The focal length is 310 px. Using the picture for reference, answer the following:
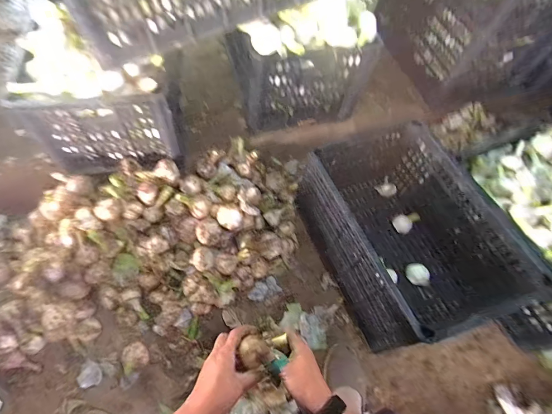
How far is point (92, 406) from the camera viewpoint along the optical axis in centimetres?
60.7

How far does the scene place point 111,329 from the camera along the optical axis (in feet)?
2.25

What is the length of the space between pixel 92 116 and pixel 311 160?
47.0cm

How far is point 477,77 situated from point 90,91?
100.0 cm

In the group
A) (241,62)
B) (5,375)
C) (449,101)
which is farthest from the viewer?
(449,101)

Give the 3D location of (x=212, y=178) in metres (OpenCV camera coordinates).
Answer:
(-0.168, -0.075, 0.801)

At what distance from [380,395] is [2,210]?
40.72 inches

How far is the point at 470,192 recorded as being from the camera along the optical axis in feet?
2.30

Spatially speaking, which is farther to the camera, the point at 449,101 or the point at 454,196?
the point at 449,101

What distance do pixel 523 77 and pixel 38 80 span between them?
1393mm

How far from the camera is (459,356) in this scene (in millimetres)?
749

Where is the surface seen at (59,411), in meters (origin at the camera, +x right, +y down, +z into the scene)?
(-0.442, 0.416, 0.597)

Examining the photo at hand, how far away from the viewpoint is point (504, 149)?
0.80m

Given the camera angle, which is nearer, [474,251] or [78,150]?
[78,150]

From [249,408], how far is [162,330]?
0.25m

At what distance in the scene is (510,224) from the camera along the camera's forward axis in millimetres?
654

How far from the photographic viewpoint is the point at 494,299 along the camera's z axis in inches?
29.32

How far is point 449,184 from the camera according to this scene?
0.74 meters

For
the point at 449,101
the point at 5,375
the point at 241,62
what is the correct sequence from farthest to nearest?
the point at 449,101
the point at 241,62
the point at 5,375

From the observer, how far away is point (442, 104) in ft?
3.25

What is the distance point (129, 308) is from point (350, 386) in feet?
1.65

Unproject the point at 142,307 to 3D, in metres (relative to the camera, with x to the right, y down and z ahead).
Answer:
(-0.305, 0.227, 0.680)

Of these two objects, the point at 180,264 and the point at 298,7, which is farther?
the point at 180,264
